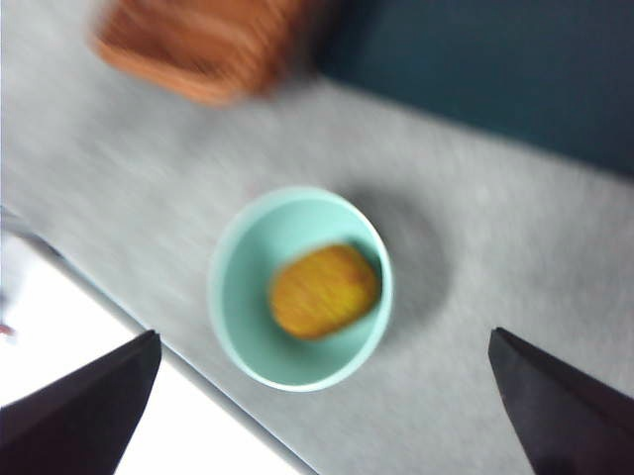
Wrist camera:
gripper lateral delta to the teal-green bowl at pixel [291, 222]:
2.3 cm left
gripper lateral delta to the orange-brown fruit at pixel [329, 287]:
0.2 cm right
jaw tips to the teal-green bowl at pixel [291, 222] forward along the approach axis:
18.0 cm
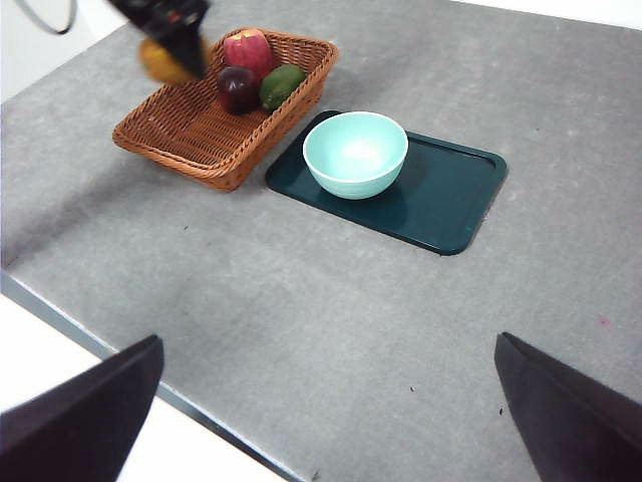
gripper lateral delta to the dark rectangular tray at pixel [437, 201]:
12.6 cm right
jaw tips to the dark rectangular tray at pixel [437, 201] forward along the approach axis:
40.2 cm
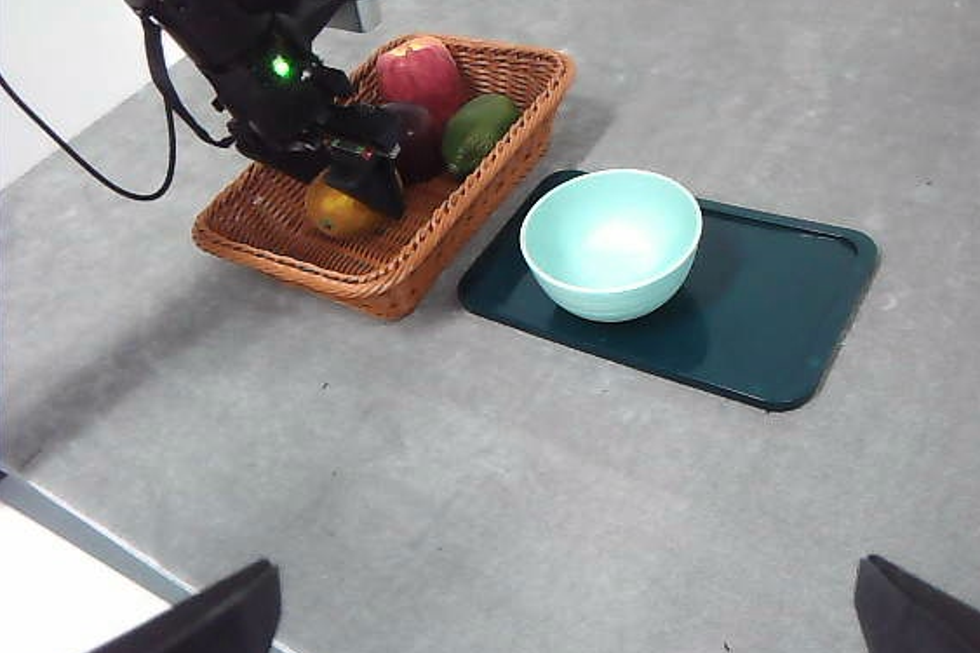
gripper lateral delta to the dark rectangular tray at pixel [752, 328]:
12.2 cm right
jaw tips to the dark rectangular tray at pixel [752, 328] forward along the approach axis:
39.5 cm
